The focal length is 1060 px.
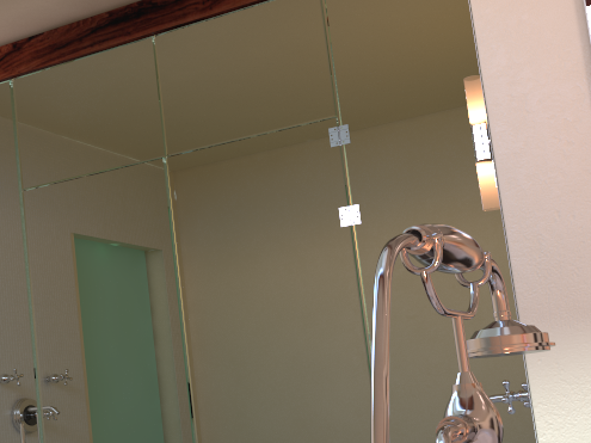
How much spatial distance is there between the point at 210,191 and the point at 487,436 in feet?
10.4

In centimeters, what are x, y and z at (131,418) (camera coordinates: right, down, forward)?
(-60, 73, 384)

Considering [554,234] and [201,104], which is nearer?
[554,234]

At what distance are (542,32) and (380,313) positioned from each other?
187 centimetres

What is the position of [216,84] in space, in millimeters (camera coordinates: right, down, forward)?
(-289, -498, 3896)

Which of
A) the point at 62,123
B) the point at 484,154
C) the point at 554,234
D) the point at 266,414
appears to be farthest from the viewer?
the point at 62,123

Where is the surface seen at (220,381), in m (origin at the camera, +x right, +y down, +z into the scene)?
(-0.26, 0.56, 3.71)

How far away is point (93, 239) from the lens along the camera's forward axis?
4.01 metres

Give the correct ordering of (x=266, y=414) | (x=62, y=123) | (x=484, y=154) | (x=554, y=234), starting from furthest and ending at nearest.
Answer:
(x=62, y=123)
(x=266, y=414)
(x=484, y=154)
(x=554, y=234)

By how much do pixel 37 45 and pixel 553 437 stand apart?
2818mm

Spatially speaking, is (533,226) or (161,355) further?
(161,355)

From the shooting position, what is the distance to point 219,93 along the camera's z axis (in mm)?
3885

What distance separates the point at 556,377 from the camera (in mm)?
2226

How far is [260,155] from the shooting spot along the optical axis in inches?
148

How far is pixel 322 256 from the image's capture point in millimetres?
3612

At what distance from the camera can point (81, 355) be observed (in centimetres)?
396

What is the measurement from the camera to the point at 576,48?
2321mm

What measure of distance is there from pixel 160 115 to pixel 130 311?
0.74 m

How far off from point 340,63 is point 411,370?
1.07m

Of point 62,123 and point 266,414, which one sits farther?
point 62,123

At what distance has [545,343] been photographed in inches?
32.8

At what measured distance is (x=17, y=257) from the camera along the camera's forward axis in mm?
4156

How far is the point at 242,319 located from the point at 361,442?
60 cm
